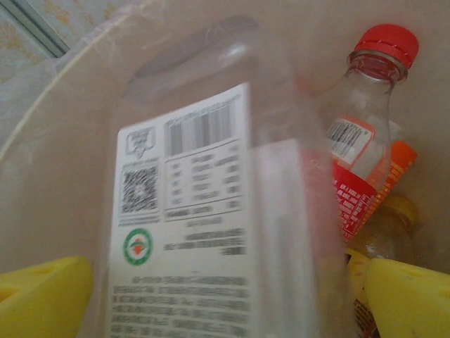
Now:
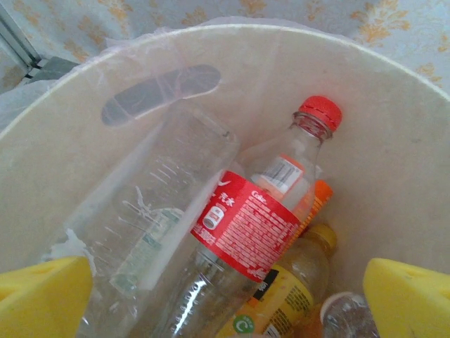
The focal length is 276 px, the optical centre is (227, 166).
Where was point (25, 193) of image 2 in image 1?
[54, 190]
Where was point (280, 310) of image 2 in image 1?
[359, 301]
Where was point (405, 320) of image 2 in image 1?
on the gripper
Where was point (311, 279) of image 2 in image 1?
hidden
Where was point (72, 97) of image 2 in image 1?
[86, 76]
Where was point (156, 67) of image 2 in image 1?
[176, 26]
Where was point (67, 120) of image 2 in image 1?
[86, 103]
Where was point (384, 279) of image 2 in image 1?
on the gripper
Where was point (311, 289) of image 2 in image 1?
hidden
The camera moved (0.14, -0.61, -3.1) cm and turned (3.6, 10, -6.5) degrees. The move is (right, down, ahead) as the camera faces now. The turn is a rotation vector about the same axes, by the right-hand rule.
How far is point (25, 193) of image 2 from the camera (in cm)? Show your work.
Match in image 1: (54, 190)
Lens distortion: small
Without the rotation = (54, 190) rotated by (-3.6, -10, 6.5) degrees = (-26, 187)
Shift in x = -26 - 25 = -51 px
Pixels from centre = -26 - 227 = -253 px
Depth = (focal length * move right - pixels from centre * move ahead) / shift = (276 * 0.14 - (-253) * (-3.1)) / (-51) = (38.64 - 784.3) / (-51) = -745.66 / (-51) = 14.6 cm
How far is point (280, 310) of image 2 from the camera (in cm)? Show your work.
Match in image 1: (359, 301)
Lens distortion: small
Without the rotation = (359, 301) rotated by (-3.6, -10, 6.5) degrees = (291, 325)
Shift in y = 325 - 310 = 15 px
Pixels from centre = 325 - 166 = 159 px
Depth = (focal length * move down - pixels from centre * move ahead) / shift = (276 * (-0.61) - 159 * (-3.1)) / 15 = (-168.36 - (-492.9)) / 15 = 324.54 / 15 = 21.6 cm
